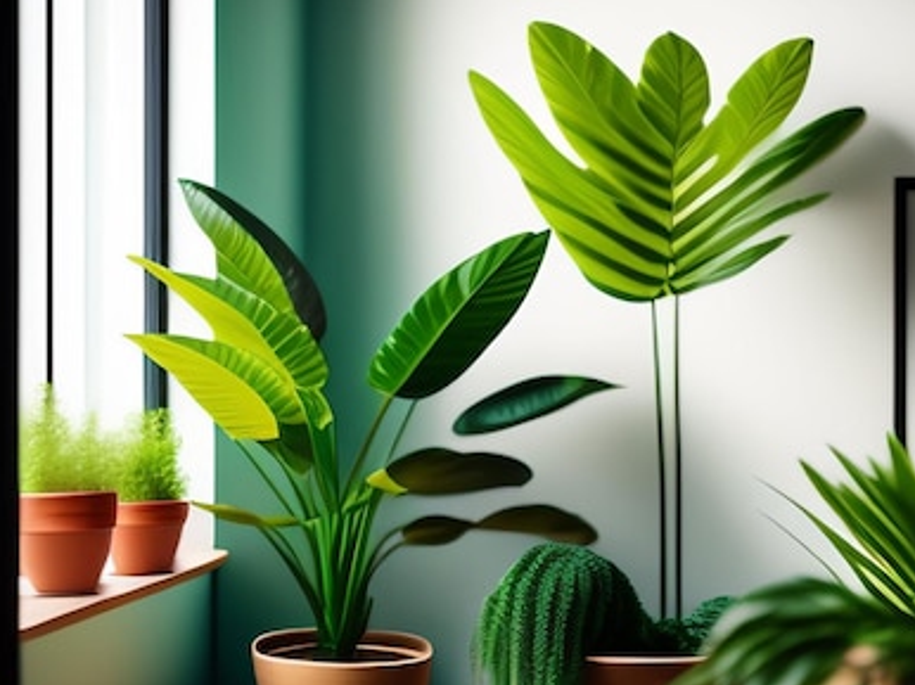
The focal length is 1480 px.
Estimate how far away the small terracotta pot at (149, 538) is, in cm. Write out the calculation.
Endpoints: (111, 538), (181, 538)
Physical size ≈ 13.2 cm
Size in pixels = 181 - 111 = 70 px
Distance from the camera = focal length * physical size / size in pixels = 1480 * 13.2 / 70 = 279.1 cm
